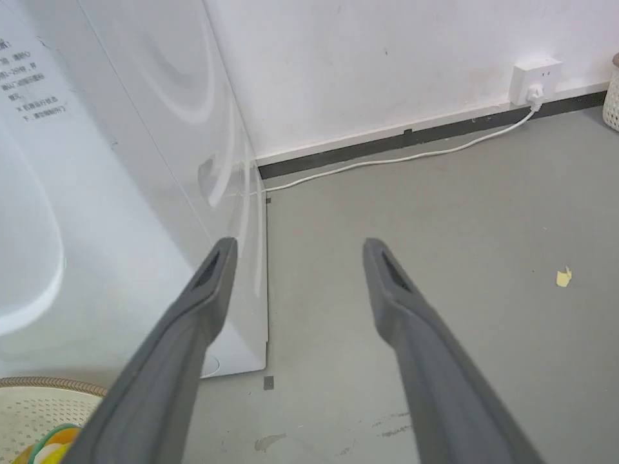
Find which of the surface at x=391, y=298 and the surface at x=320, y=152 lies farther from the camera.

surface at x=320, y=152

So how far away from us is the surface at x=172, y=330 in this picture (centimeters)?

7.6

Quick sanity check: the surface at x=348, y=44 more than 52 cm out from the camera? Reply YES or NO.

YES

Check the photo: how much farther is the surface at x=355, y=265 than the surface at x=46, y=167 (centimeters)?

40.3

